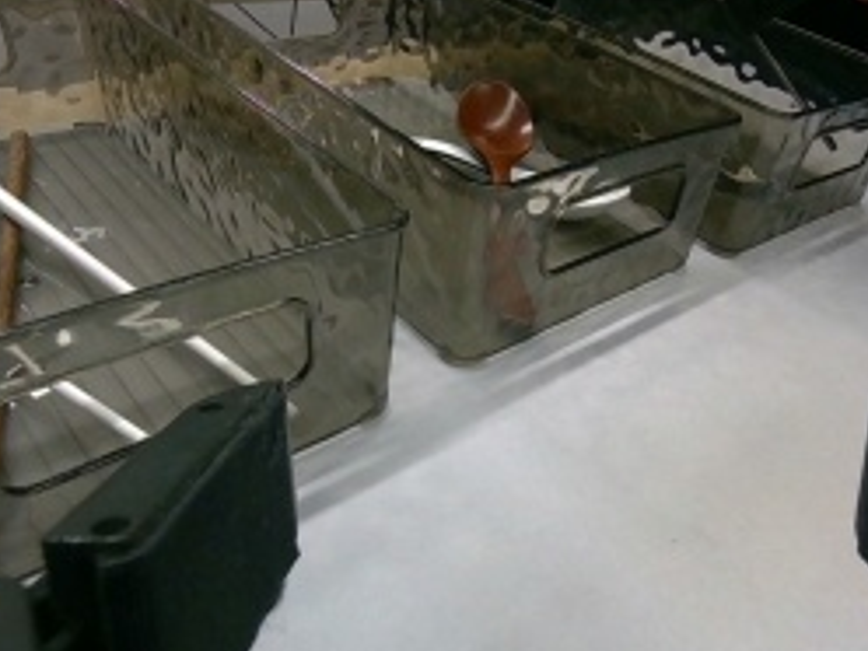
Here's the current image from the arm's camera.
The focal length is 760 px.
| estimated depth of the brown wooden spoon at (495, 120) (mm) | 385 |
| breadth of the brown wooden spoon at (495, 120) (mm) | 37 |
